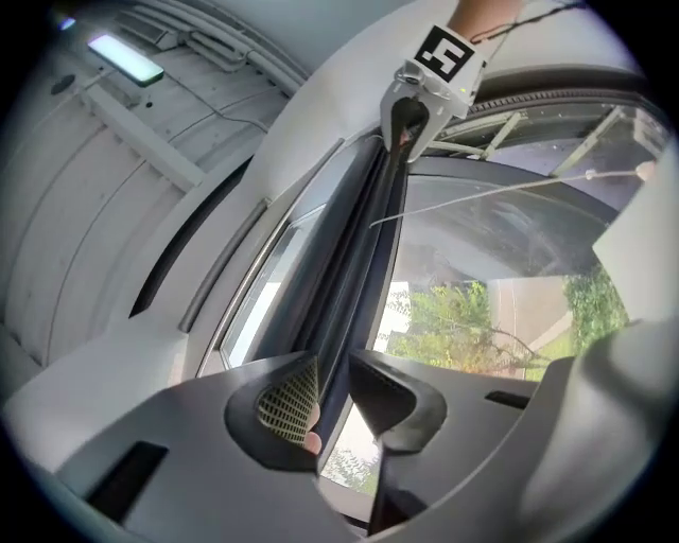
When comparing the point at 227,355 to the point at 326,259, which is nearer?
the point at 326,259

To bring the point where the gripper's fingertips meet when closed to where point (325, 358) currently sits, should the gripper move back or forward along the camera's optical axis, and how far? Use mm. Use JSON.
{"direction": "forward", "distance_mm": 41}

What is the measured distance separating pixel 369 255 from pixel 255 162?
71.5 centimetres

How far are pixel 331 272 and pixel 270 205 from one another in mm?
765

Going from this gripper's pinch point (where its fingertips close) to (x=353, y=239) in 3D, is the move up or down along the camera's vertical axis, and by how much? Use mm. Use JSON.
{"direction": "up", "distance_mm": 99}

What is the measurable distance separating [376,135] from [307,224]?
50.1cm

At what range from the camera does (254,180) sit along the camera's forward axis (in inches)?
26.62

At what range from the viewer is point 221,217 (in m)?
0.643

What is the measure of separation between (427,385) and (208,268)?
811 mm

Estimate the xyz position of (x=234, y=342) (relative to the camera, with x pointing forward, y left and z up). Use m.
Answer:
(0.565, 0.420, -0.284)

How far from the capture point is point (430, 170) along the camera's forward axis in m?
0.340

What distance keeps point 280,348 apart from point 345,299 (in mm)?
84

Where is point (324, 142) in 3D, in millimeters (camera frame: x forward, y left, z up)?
(433, 42, 424)

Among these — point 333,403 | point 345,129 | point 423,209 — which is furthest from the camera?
point 345,129

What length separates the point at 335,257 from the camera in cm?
19.2

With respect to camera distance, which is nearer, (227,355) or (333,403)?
(333,403)

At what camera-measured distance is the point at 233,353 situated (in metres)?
0.522

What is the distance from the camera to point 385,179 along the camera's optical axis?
27.8cm

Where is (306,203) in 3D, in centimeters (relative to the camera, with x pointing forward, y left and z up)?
(68.2, 14.0, 31.8)

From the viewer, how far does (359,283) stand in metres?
0.189

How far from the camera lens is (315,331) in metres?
0.157

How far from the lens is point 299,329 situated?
152mm

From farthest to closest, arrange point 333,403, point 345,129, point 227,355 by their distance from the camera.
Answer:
point 227,355 → point 345,129 → point 333,403

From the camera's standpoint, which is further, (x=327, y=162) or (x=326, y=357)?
(x=327, y=162)

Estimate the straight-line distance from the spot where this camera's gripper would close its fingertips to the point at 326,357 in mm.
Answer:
57

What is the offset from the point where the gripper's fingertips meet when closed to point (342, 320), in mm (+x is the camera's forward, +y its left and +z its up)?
(57, 3, 2)

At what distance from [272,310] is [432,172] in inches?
18.71
